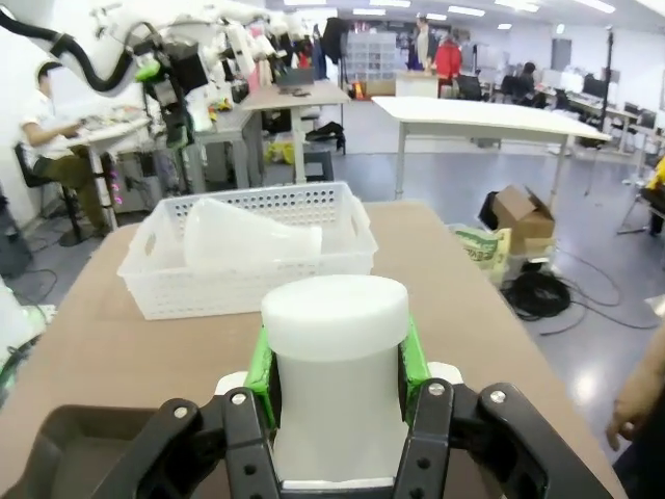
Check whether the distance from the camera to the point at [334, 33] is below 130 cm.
no
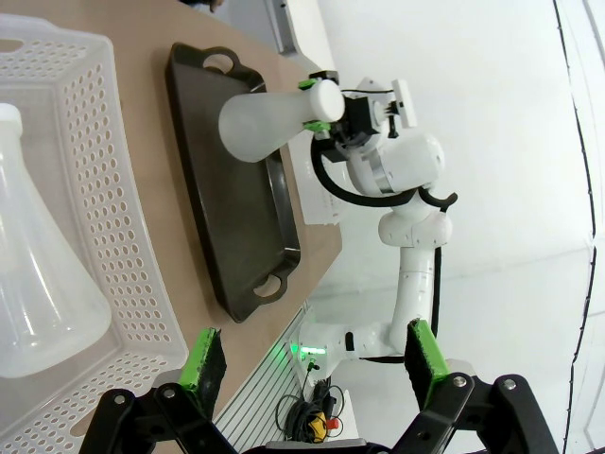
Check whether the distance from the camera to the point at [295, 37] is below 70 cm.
no
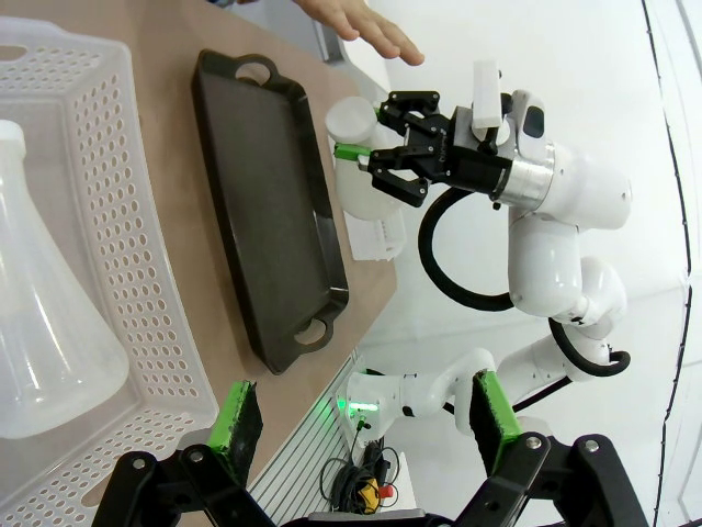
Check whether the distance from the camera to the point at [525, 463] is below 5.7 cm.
no
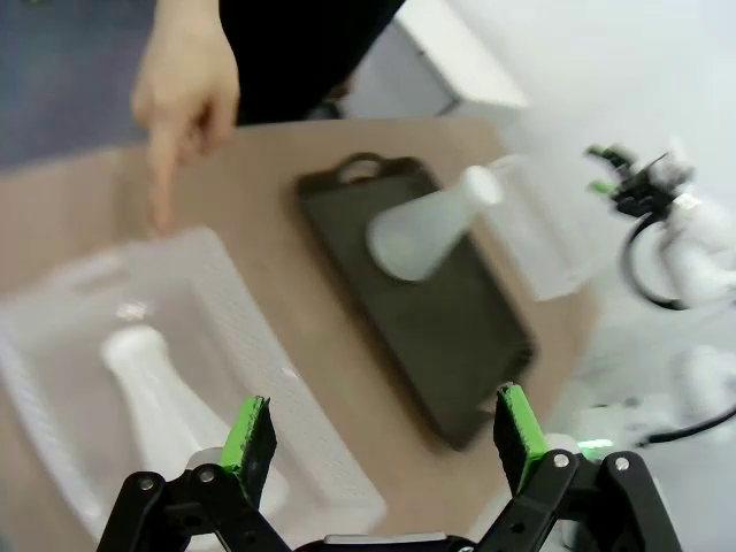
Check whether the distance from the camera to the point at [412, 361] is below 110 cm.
yes
